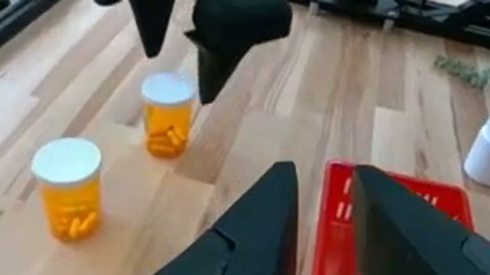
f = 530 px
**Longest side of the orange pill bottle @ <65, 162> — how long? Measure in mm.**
I'd say 76 millimeters.

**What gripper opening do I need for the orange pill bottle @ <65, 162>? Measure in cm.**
Around 3.8 centimeters across.

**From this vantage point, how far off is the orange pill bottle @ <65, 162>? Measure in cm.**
I'd say 35.8 centimeters.

